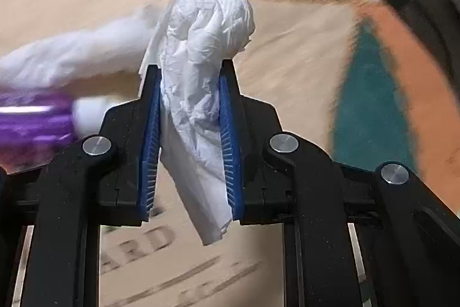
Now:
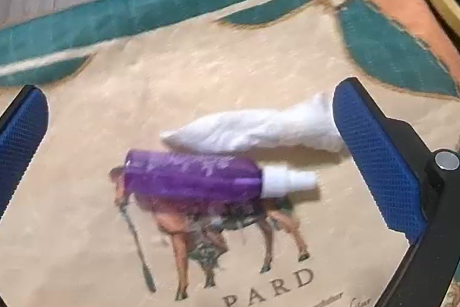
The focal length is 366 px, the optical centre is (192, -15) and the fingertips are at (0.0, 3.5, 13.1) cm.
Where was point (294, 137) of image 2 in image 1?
[107, 59]
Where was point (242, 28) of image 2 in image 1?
out of view
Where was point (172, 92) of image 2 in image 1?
out of view
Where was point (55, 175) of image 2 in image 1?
out of view
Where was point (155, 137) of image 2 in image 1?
out of view
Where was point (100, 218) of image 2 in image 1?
out of view
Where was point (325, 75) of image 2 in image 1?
out of view
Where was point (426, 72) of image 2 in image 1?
out of view
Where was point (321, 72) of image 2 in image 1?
out of view
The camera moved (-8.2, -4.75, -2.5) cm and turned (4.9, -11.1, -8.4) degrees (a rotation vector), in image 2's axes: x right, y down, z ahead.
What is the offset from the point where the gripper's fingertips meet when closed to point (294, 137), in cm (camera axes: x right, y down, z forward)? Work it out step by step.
In image 1: (107, 59)
Lens distortion: too large to triangulate
Depth ≈ 22.0 cm
Right of the camera ≈ 6.7 cm
Down from the camera ≈ 10.0 cm
From the fingertips = (right, down, depth) - fingertips = (6.7, 10.0, 22.0) - (0.0, 3.5, 13.1) = (6.7, 6.5, 8.9) cm
Would closing now pinch that exact spot? no
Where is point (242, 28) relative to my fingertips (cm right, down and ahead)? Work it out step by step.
In image 1: out of view, so can't triangulate
Depth ≈ 29.4 cm
Right of the camera = (x - centre x) × depth / focal length = (242 - 192) × 29.4 / 366 = 4.0 cm
Down from the camera = (y - centre y) × depth / focal length = (28 - (-15)) × 29.4 / 366 = 3.5 cm
From the fingertips = (right, down, depth) - fingertips = (4.0, 3.5, 29.4) - (0.0, 3.5, 13.1) = (4.0, 0.0, 16.3) cm
Would closing now pinch that exact spot? no
